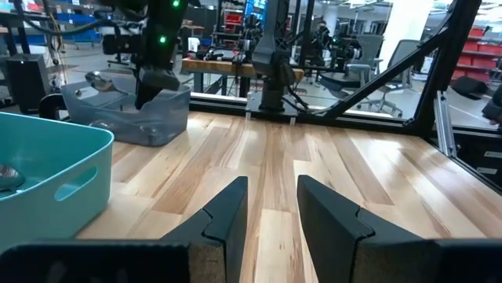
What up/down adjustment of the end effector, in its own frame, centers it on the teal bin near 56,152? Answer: Down: 2.2 inches.
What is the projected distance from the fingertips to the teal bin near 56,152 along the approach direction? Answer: 7.0 inches.
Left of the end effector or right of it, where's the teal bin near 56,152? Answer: Left.
